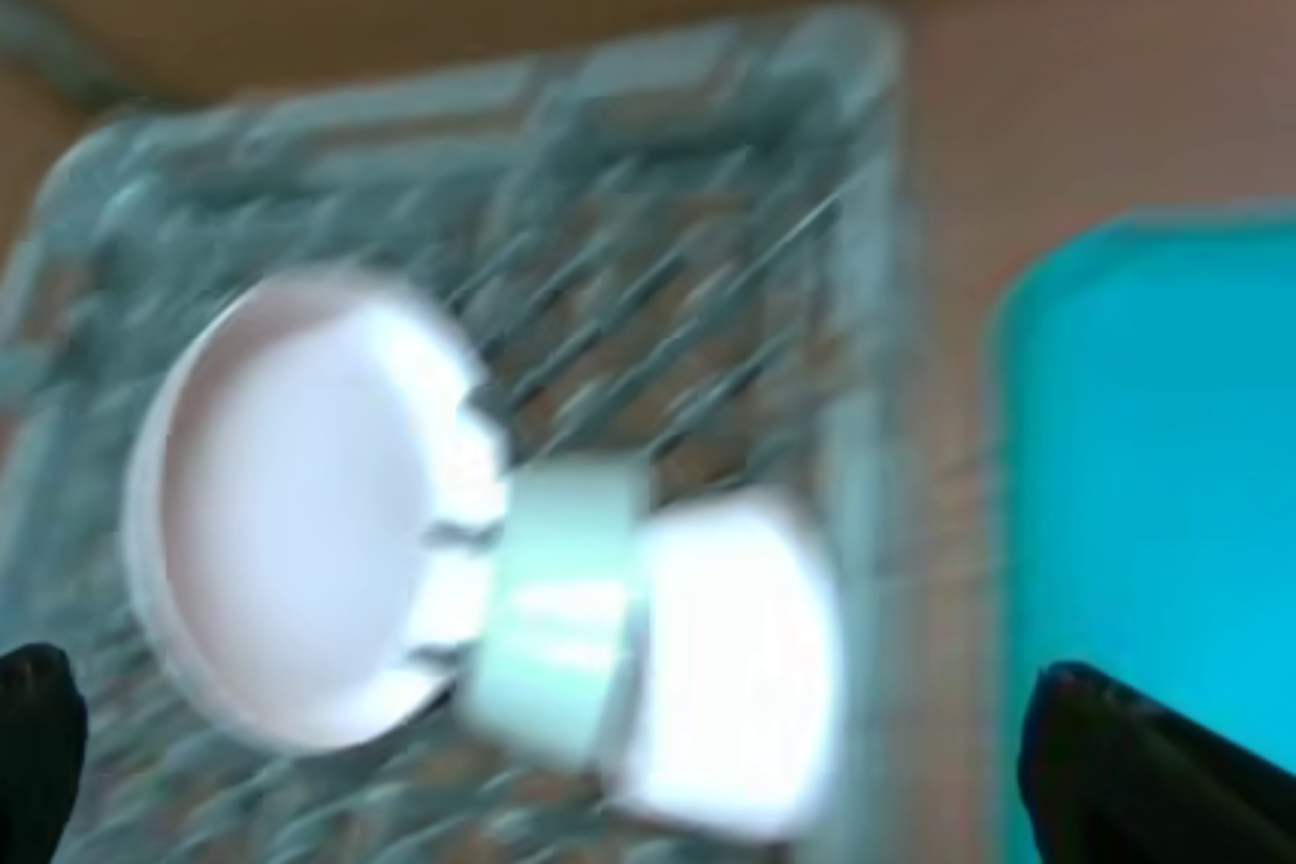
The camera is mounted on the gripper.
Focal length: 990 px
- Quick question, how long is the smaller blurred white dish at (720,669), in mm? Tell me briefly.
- Best guess, 113 millimetres.
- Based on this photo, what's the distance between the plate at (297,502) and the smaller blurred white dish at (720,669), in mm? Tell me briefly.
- My estimate is 193 millimetres.
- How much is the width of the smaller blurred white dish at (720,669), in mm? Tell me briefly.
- Somewhere near 61 millimetres.
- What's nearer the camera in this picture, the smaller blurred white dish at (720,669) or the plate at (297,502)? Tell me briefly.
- That's the smaller blurred white dish.
